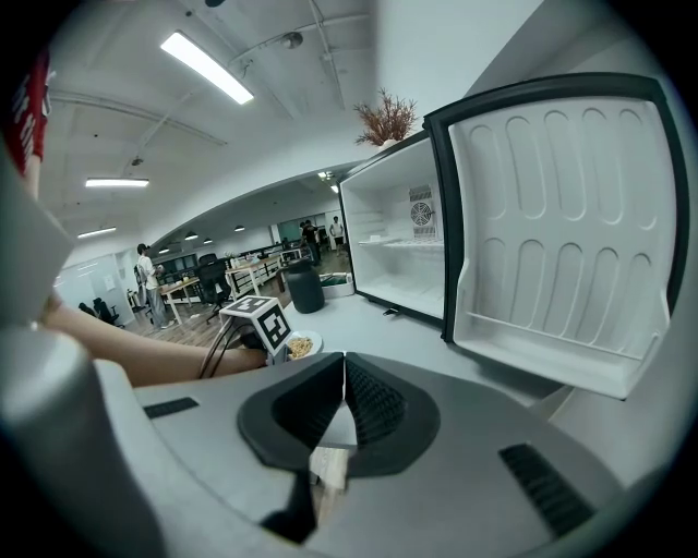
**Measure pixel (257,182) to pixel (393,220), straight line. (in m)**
3.07

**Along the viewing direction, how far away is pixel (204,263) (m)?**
2.17

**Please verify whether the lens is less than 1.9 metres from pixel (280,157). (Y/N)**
N

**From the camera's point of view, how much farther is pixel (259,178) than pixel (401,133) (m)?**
2.15

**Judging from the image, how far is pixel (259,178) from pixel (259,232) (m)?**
2.22

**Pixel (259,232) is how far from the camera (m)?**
4.51

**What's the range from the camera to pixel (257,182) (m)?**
2.62

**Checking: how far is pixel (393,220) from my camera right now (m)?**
0.67

